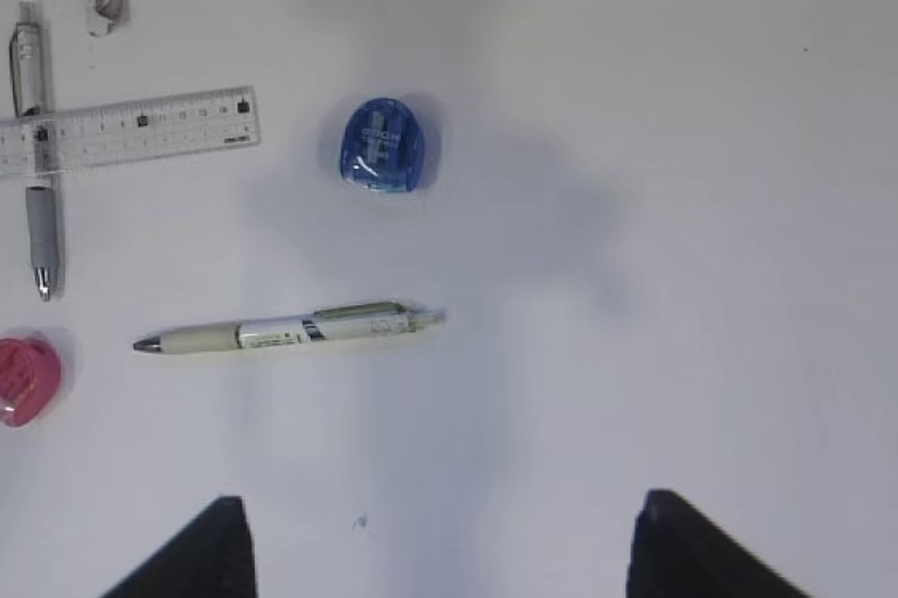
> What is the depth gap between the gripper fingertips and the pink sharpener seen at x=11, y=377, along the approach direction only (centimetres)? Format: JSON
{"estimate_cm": 24.5}
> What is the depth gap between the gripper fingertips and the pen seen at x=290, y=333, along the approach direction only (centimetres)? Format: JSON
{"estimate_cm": 24.0}
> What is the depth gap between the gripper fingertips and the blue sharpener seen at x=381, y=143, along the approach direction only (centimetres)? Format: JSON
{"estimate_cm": 26.2}
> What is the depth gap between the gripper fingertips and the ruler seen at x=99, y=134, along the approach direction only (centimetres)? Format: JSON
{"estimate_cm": 30.5}
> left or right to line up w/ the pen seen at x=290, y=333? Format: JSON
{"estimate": "left"}
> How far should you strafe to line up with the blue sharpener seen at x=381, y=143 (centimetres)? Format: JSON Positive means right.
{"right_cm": -2.0}
